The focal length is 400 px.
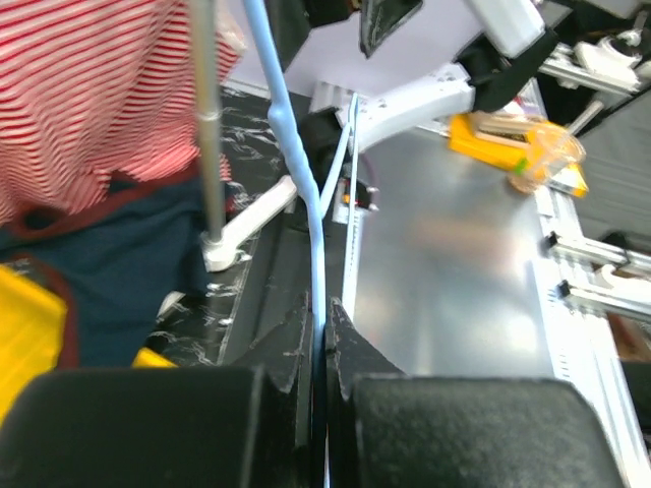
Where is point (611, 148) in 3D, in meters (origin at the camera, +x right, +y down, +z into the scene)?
(1.898, -0.659, 2.611)

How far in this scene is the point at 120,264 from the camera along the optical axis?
424mm

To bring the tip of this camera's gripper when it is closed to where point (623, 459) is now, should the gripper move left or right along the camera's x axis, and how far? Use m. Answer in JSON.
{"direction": "right", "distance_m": 0.024}

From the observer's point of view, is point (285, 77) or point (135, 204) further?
point (285, 77)

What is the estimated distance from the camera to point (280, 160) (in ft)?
2.37

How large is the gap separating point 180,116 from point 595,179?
2.59 m

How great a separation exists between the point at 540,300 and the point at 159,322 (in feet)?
2.03

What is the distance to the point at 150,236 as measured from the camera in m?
0.44

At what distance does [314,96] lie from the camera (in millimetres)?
845

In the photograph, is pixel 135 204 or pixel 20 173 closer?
pixel 20 173

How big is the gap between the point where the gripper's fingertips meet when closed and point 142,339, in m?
0.34

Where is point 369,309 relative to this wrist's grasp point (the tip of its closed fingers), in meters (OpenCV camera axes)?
(0.066, 0.074, 0.448)

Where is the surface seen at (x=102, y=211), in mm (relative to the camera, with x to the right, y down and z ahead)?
(-246, -39, 430)

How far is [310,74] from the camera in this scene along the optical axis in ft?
2.87

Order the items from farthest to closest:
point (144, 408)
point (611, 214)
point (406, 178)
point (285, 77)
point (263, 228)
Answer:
point (611, 214) > point (285, 77) > point (406, 178) > point (263, 228) > point (144, 408)

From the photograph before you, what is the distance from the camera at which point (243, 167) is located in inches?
27.21

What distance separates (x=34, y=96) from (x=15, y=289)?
250mm

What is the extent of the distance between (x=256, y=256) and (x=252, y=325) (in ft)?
0.37

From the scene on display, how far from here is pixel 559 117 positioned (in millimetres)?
1303

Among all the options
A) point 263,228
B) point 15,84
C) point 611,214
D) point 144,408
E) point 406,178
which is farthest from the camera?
point 611,214

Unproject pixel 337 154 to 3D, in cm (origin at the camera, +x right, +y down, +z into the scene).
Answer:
(1.5, -13.4, 56.5)

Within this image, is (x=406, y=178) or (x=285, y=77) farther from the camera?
(x=285, y=77)

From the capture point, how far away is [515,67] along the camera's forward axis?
0.53 metres

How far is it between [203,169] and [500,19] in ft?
1.30

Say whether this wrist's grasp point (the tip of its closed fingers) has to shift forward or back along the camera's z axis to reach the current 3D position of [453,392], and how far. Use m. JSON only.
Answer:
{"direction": "back", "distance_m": 0.110}

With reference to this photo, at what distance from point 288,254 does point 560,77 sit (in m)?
1.07

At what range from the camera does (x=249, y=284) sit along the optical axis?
22.75 inches
